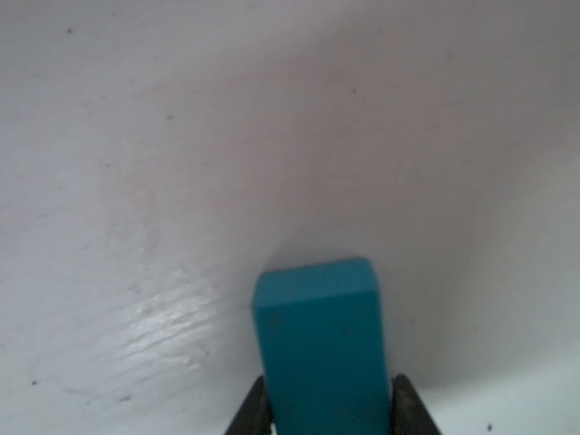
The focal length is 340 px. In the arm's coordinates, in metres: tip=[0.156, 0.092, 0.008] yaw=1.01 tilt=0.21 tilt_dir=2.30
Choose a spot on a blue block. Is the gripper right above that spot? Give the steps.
Blue block: pixel (323, 346)
Spot straight below the gripper: (326, 394)
Offset right in the image ≈ -0.001 m
Offset up in the image ≈ 0.023 m
Image right, in the arm's axes = (cos(yaw), sin(yaw)) = (cos(1.01), sin(1.01)) = (0.532, 0.847)
Image up, in the arm's axes = (-sin(yaw), cos(yaw)) = (-0.847, 0.532)
Move = offset right · image right + offset up · image up = -0.001 · (0.532, 0.847) + 0.023 · (-0.847, 0.532) = (-0.020, 0.011) m
New position = tip + move = (0.156, 0.092) + (-0.020, 0.011) = (0.136, 0.103) m
Length of the move = √((-0.020)² + 0.011²) = 0.023 m
Lined up (within 0.02 m)? 0.023 ≥ 0.02, so no
